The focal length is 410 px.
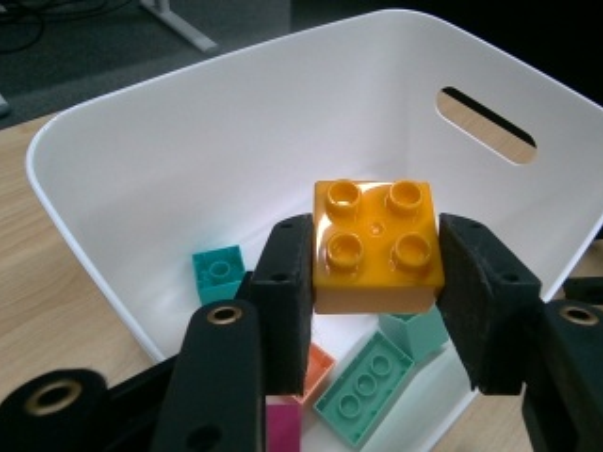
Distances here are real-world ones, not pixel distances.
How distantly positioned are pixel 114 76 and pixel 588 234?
1658 mm

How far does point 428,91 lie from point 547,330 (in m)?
0.270

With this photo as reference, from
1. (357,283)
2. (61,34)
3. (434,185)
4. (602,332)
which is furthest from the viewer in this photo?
(61,34)

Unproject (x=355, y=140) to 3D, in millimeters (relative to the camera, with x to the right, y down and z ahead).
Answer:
(45, -71, 337)

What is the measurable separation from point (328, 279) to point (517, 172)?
237mm

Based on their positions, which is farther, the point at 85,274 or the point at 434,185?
the point at 434,185

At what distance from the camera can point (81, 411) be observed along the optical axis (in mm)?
55

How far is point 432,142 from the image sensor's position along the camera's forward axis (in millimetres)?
318

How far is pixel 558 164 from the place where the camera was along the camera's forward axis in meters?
0.251

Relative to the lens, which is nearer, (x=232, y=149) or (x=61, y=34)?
(x=232, y=149)

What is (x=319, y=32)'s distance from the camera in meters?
0.243

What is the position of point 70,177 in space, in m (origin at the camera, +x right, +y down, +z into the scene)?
(-0.097, -0.020, 0.181)

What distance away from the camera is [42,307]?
0.899 ft

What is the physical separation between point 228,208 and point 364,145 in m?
0.133

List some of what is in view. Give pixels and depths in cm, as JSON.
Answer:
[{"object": "orange block", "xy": [374, 247], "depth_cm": 10.4}, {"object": "white bin", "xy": [125, 177], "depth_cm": 20.9}]

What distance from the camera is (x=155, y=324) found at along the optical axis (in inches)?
10.52

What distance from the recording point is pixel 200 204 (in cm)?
26.2

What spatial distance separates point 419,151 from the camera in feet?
1.090
